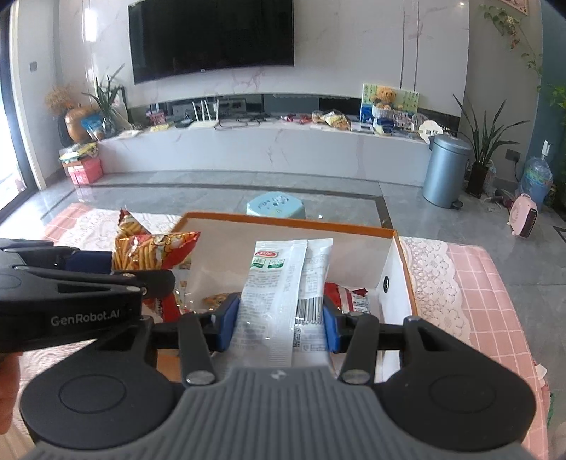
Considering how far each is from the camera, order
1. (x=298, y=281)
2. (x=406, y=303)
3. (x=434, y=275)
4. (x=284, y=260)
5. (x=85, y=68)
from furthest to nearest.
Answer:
(x=85, y=68), (x=434, y=275), (x=406, y=303), (x=284, y=260), (x=298, y=281)

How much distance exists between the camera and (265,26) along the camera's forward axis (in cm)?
121.7

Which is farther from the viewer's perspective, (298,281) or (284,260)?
(284,260)

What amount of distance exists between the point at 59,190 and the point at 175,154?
50.79 inches

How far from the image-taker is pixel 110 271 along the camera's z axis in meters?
0.172

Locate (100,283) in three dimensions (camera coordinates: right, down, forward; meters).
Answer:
(-0.086, 0.022, 0.106)

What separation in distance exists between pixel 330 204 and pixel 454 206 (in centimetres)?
78.8

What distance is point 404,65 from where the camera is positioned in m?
1.299

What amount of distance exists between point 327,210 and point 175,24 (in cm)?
159.5

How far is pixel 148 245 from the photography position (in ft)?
0.551

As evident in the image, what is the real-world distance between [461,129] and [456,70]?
44.1 cm

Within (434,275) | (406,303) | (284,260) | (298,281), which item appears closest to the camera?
(298,281)

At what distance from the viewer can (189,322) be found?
86mm

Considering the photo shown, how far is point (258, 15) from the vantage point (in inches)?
46.07

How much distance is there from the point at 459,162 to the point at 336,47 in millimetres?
1018

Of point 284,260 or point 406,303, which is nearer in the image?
point 284,260

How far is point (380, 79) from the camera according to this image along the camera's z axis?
1.400 meters

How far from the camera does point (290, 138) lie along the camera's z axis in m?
1.528

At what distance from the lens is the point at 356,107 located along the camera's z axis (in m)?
1.592

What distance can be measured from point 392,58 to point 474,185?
103.1 centimetres

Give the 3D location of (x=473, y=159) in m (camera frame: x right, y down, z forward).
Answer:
(1.388, -0.566, 1.465)

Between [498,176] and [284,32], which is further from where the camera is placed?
[498,176]

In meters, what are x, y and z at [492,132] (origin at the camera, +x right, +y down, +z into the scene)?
(1.405, -0.699, 1.220)
